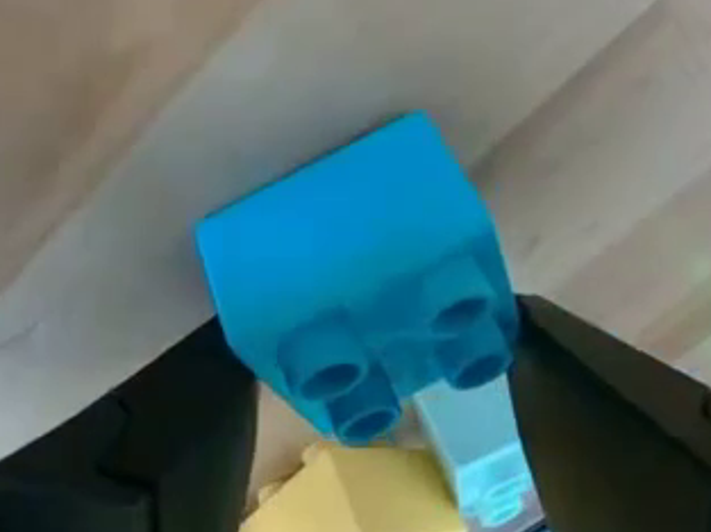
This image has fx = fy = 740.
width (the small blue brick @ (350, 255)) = 32 mm
